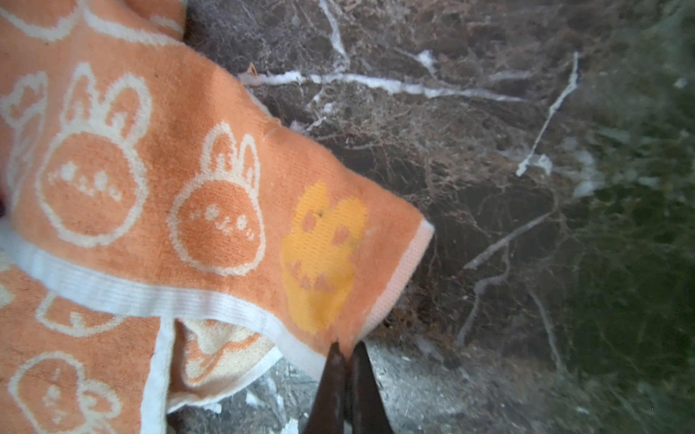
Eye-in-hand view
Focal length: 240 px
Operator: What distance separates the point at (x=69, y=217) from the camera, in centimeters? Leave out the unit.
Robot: 9.6
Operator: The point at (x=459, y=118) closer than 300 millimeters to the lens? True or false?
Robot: true
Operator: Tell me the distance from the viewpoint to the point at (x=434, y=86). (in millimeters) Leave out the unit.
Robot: 118
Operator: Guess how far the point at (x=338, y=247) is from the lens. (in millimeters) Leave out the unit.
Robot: 94
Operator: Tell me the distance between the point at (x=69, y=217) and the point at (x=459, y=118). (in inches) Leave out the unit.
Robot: 6.7
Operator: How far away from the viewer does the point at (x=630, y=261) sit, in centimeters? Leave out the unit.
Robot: 10.4
